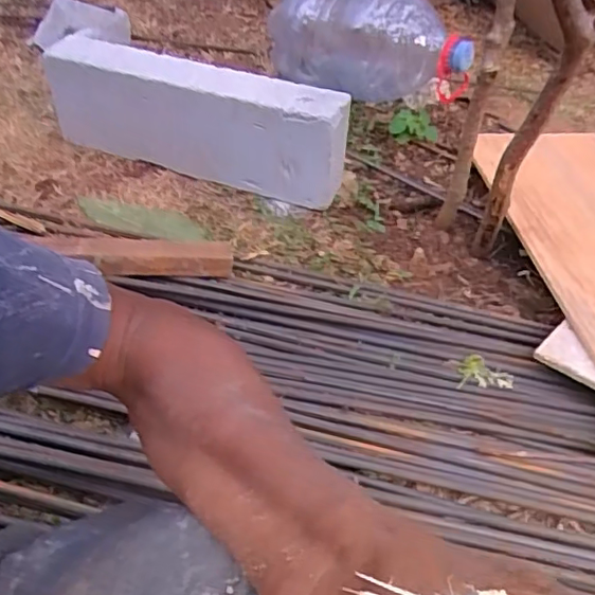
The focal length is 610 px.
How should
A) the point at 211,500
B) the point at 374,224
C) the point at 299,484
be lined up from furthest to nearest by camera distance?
the point at 374,224
the point at 211,500
the point at 299,484

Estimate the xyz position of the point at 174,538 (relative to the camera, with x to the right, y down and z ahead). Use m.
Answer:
(-0.052, 0.101, 0.257)

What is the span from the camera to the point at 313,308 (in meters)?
0.952

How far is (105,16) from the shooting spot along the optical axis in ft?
4.584

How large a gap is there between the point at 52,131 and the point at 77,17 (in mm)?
304

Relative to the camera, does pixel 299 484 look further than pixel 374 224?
No

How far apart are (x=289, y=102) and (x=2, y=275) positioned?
80.6 centimetres

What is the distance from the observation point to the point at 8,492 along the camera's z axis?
688 millimetres

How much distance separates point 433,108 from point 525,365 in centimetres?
69.1

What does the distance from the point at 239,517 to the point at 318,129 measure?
85.6 cm

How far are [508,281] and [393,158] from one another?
1.154ft

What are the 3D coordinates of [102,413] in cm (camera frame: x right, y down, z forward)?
(-26.4, 15.7, 82.8)

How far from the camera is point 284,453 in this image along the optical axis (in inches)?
9.58

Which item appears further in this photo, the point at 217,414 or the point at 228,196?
the point at 228,196

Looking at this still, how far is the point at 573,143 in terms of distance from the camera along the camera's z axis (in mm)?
1279

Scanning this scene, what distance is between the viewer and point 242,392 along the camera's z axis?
282 mm

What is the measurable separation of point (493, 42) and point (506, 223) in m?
0.315

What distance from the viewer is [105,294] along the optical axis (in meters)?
0.320

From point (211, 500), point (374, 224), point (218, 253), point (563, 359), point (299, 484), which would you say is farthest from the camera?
point (374, 224)

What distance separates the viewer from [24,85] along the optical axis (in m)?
1.353

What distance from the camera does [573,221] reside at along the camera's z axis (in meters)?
1.047

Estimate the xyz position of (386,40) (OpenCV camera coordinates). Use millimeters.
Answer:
(178, -510, 1217)
